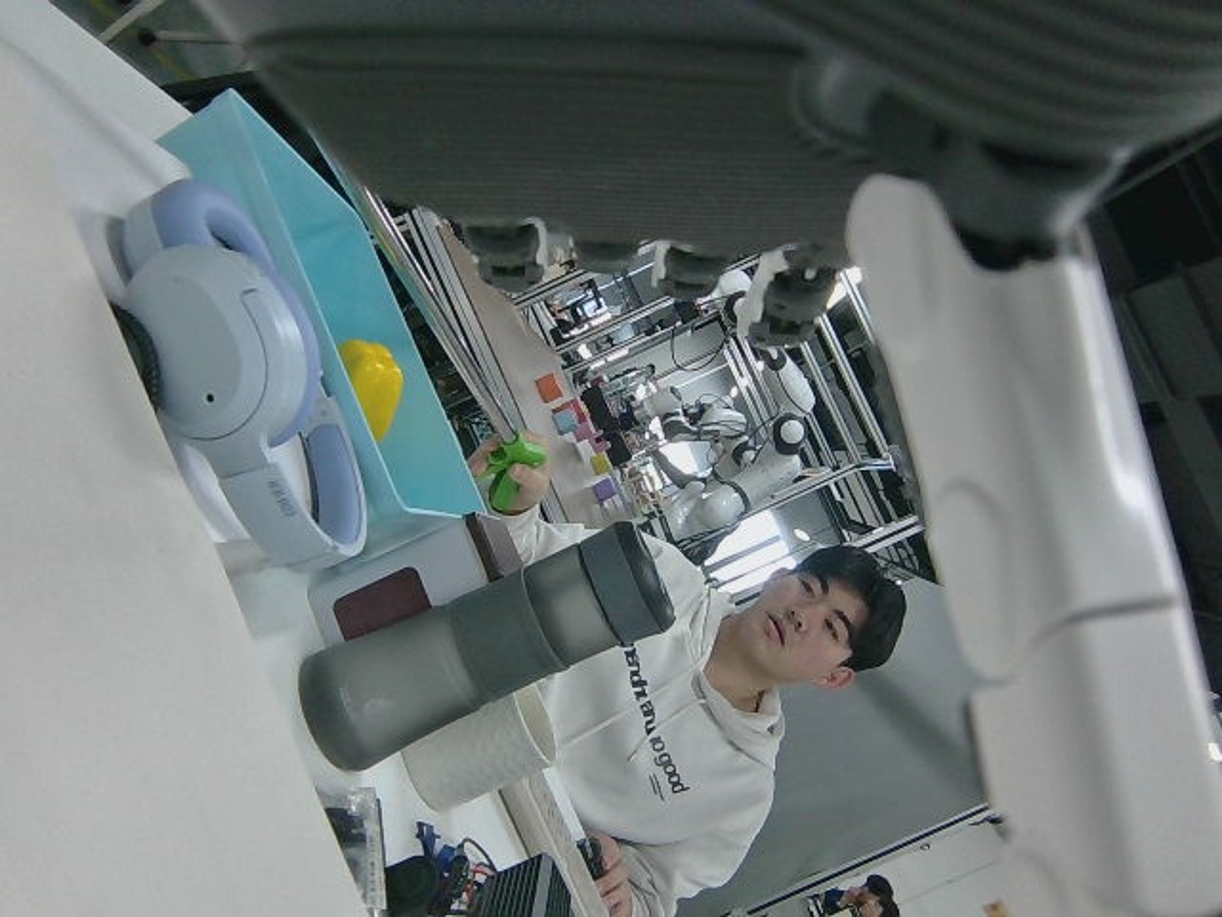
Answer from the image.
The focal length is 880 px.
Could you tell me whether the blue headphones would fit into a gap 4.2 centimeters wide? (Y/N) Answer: N
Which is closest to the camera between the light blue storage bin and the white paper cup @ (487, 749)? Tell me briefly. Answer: The white paper cup, by the look of it.
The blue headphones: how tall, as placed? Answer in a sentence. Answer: It's 6.2 centimeters tall.
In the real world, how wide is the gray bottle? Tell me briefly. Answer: roughly 6.6 centimeters
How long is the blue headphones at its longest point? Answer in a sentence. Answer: It comes to about 19.6 centimeters.
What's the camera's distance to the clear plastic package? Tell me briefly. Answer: Estimated at 49.3 centimeters.
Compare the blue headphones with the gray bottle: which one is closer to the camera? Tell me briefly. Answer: The blue headphones, by the look of it.
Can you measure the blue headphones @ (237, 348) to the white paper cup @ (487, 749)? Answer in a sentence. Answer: I get 37.9 centimeters.
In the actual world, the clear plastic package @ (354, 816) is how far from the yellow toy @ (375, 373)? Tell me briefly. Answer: About 33.2 centimeters apart.
